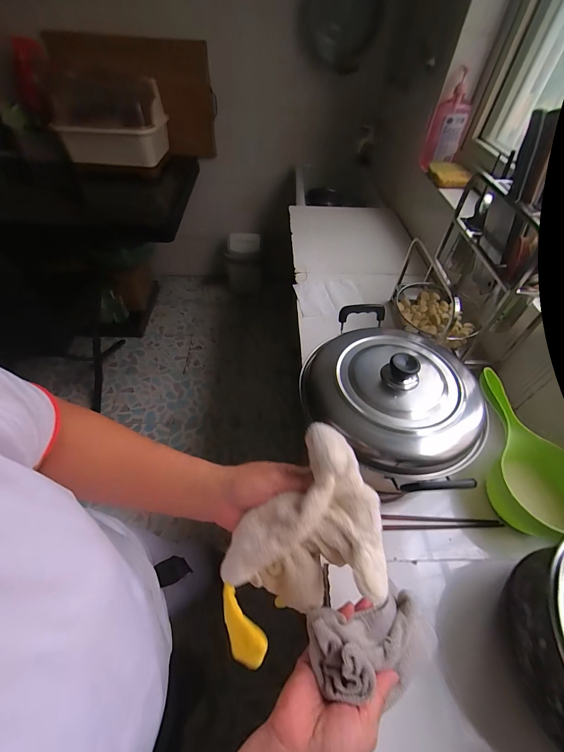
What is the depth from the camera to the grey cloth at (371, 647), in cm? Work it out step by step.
Opposite edges: (307, 647), (435, 647)
Physical size across the line of sight: about 11.6 cm
Size in the image = 435 - 307 = 128 px
Focal length: about 310 px
Depth = focal length * physical size / size in the image = 310 * 11.6 / 128 = 28.1 cm
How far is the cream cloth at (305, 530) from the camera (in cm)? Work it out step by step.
Opposite edges: (312, 423), (311, 611)
Physical size across the line of sight: about 17.5 cm
Size in the image = sqrt((312 - 311)^2 + (611 - 423)^2) = 188 px
Depth = focal length * physical size / size in the image = 310 * 17.5 / 188 = 28.9 cm
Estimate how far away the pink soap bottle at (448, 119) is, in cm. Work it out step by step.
Opposite edges: (463, 66), (427, 171)
Physical size across the line of sight: about 34.0 cm
Size in the image = sqrt((463 - 427)^2 + (171 - 66)^2) = 111 px
Depth = focal length * physical size / size in the image = 310 * 34.0 / 111 = 95.0 cm
